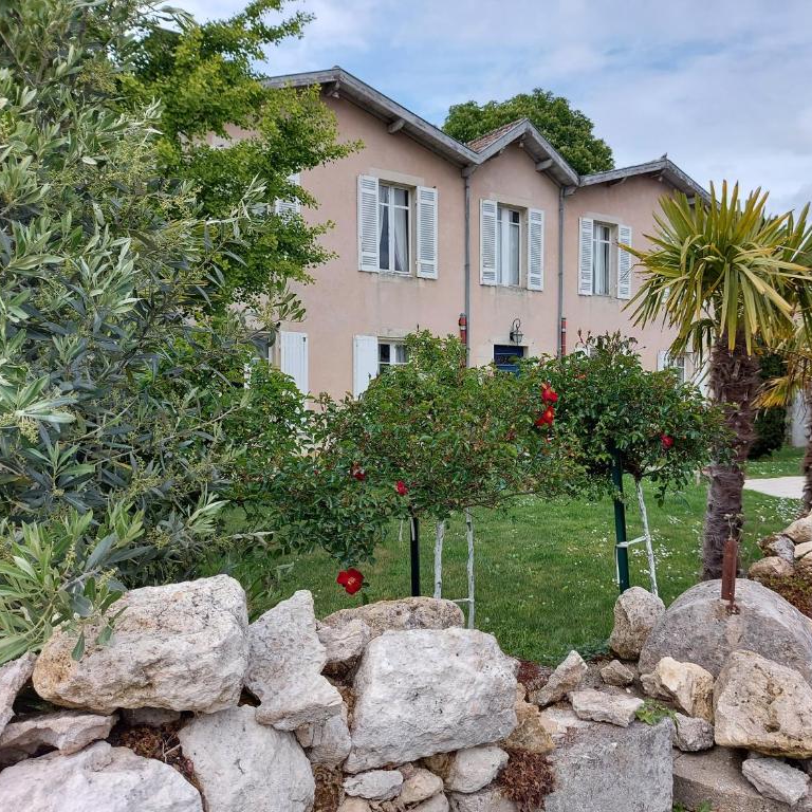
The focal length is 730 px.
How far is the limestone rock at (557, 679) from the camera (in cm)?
311.1
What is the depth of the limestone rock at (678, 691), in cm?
329.3
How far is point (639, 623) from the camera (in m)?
3.84
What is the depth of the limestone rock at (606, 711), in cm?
294.1
